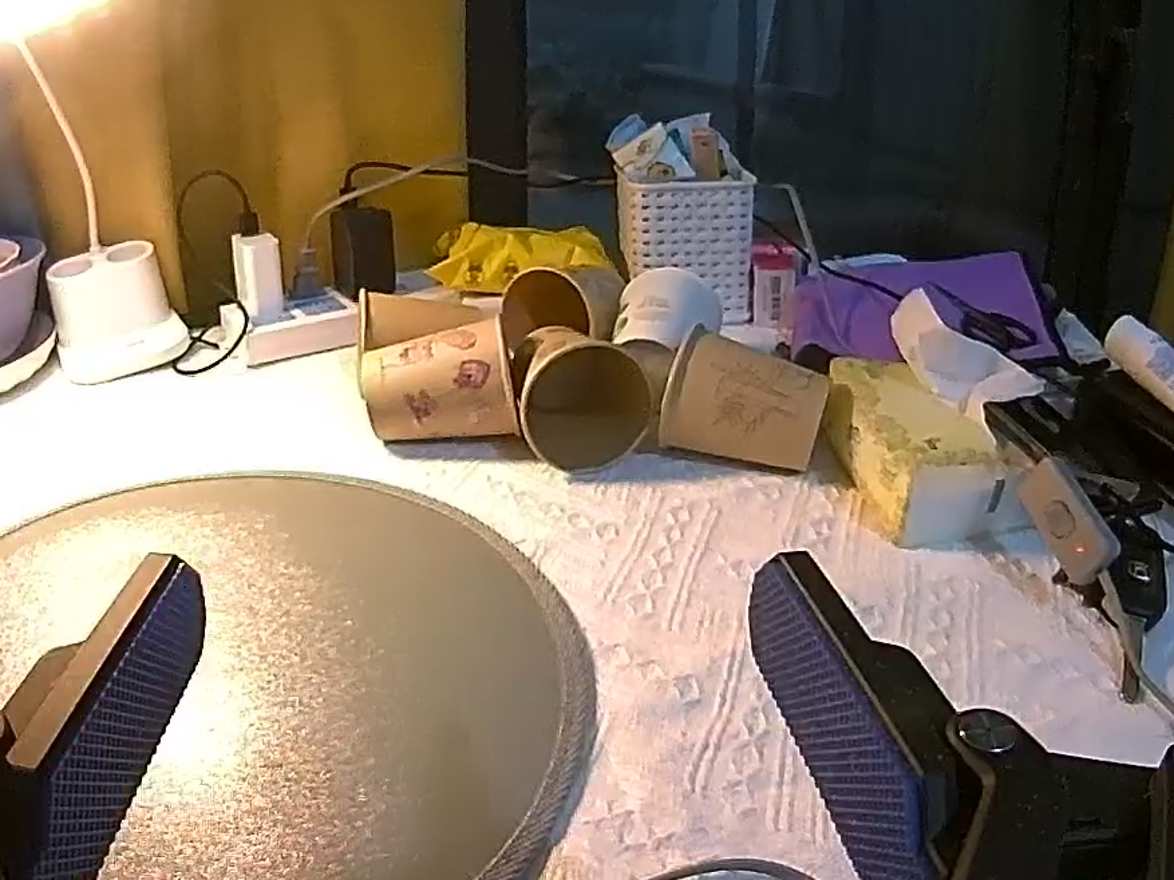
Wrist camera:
Input: Ignoring left and right, is the brown paper cup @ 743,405 up or down from the white basket @ 699,225 in the picture?
Output: down
Input: does moving the white basket @ 699,225 to the brown paper cup mean bringing it closer to the camera or farther from the camera?
Output: closer
Input: In this gripper camera view, is the brown paper cup narrow enough to fit between fingers that open to 10 centimeters?
Output: Yes
